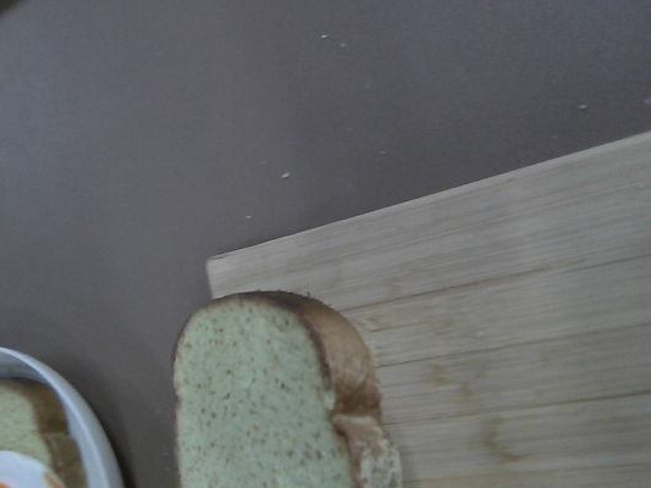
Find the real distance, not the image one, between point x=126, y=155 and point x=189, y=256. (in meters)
0.07 meters
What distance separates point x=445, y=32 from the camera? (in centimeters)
25 centimeters
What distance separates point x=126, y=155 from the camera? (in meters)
0.32 meters
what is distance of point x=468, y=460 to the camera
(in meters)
0.22 meters
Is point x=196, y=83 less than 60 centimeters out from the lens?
yes
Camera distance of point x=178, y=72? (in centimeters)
30 centimeters
